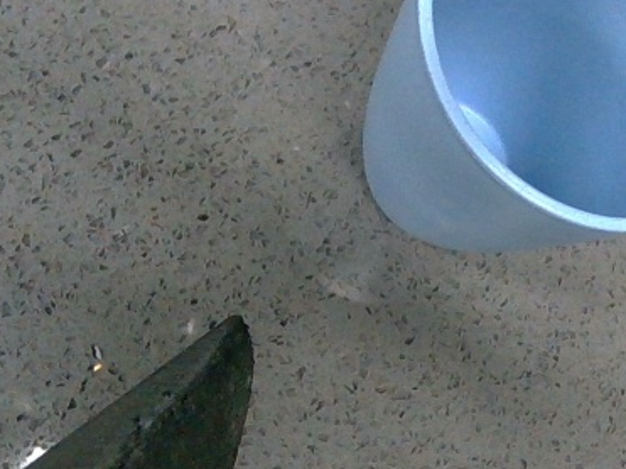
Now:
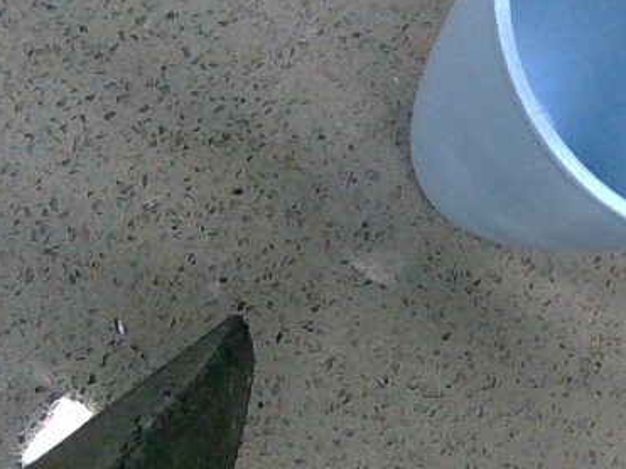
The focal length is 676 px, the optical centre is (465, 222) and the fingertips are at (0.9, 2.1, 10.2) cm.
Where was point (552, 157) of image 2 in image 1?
[483, 167]
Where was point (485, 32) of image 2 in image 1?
[415, 57]
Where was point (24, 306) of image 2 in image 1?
[2, 338]
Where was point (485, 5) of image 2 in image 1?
[413, 33]
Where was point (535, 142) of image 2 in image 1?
[467, 154]
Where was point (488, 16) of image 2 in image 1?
[416, 42]
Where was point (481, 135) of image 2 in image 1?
[422, 152]
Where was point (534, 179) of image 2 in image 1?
[472, 187]
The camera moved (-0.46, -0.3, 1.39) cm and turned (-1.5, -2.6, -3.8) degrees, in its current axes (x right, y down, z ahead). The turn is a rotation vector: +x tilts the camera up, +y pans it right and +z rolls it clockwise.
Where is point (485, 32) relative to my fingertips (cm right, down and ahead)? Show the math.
Match in image 1: (415, 57)
Lens distortion: small
With the camera's turn undone = (415, 57) rotated by (1.5, 2.6, 3.8) degrees = (457, 37)
Parallax in x = 457 - 485 = -28 px
Pixels from centre = 457 - 465 = -8 px
Depth = (focal length · move right - pixels from centre · move ahead) / parallax = (676 · (-0.46) - (-8) · 1.39) / (-28) = (-310.96 - (-11.12)) / (-28) = -299.84 / (-28) = 10.7 cm
Right of the camera = (x - centre x) · depth / focal length = (485 - 465) · 10.7 / 676 = 0.3 cm
Down from the camera = (y - centre y) · depth / focal length = (32 - 222) · 10.7 / 676 = -3.0 cm
Offset = (right, down, depth) - fingertips = (0.3, -3.0, 10.7) - (0.9, 2.1, 10.2) = (-0.6, -5.1, 0.5) cm
Between the fingers? no
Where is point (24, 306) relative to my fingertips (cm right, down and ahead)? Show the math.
Match in image 1: (2, 338)
Lens distortion: small
With the camera's turn undone = (2, 338) rotated by (1.5, 2.6, 3.8) degrees = (41, 288)
Parallax in y = 288 - 306 = -18 px
Pixels from centre = 288 - 222 = 66 px
Depth = (focal length · move down - pixels from centre · move ahead) / parallax = (676 · (-0.3) - 66 · 1.39) / (-18) = (-202.8 - 91.74) / (-18) = -294.54 / (-18) = 16.4 cm
Right of the camera = (x - centre x) · depth / focal length = (24 - 465) · 16.4 / 676 = -10.7 cm
Down from the camera = (y - centre y) · depth / focal length = (306 - 222) · 16.4 / 676 = 2.0 cm
Offset = (right, down, depth) - fingertips = (-10.7, 2.0, 16.4) - (0.9, 2.1, 10.2) = (-11.6, -0.1, 6.2) cm
Between the fingers? no
